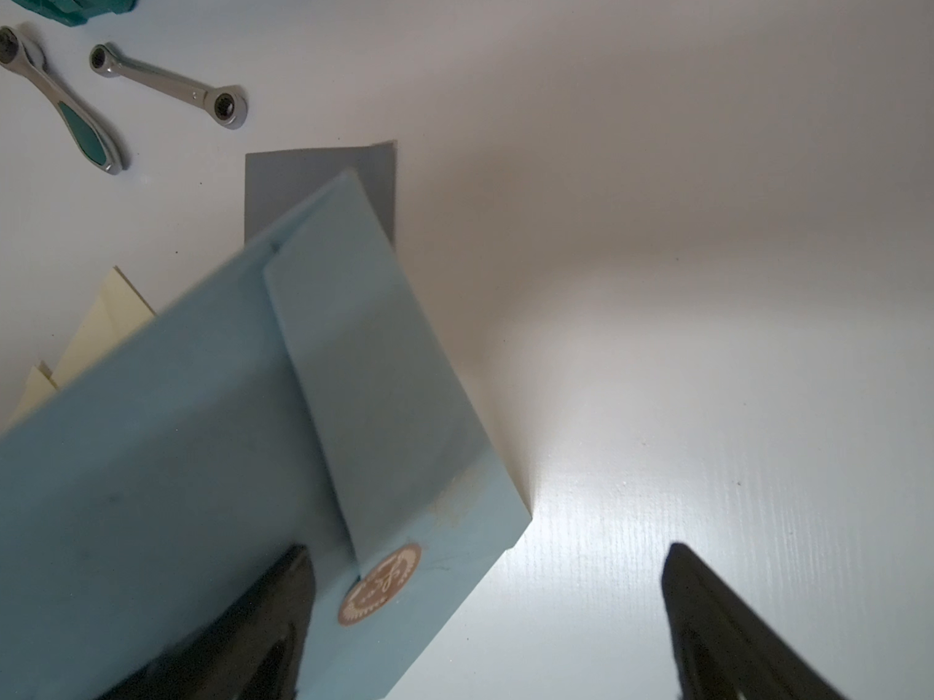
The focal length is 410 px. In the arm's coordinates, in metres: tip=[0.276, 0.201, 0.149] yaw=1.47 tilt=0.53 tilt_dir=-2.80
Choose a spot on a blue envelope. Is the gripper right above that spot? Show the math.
Blue envelope: pixel (12, 619)
Spot straight below the gripper: (546, 436)
Error right in the picture ≈ -0.055 m
Error up in the picture ≈ 0.014 m, ignoring height (the point only appears below the landing spot because of the viewpoint)
Picture right, in the arm's axes = (cos(yaw), sin(yaw)) = (cos(1.47), sin(1.47)) = (0.101, 0.995)
Picture up, in the arm's axes = (-sin(yaw), cos(yaw)) = (-0.995, 0.101)
Move = error right × picture right + error up × picture up = -0.055 × (0.101, 0.995) + 0.014 × (-0.995, 0.101) = (-0.019, -0.053) m
Target = tip + move = (0.276, 0.201) + (-0.019, -0.053) = (0.257, 0.148) m
Length of the move = √((-0.019)² + (-0.053)²) = 0.056 m
Lined up (within 0.02 m)? 0.056 ≥ 0.02, so no
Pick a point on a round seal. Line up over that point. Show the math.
Round seal: pixel (384, 581)
Spot straight below the gripper: (546, 436)
Error right in the picture ≈ -0.044 m
Error up in the picture ≈ -0.026 m
Picture right, in the arm's axes = (cos(yaw), sin(yaw)) = (cos(1.47), sin(1.47)) = (0.101, 0.995)
Picture up, in the arm's axes = (-sin(yaw), cos(yaw)) = (-0.995, 0.101)
Move = error right × picture right + error up × picture up = -0.044 × (0.101, 0.995) + (-0.026) × (-0.995, 0.101) = (0.021, -0.046) m
Target = tip + move = (0.276, 0.201) + (0.021, -0.046) = (0.297, 0.155) m
Length of the move = √(0.021² + (-0.046)²) = 0.051 m
Lined up to begin with (within 0.02 m)? 0.051 ≥ 0.02, so no
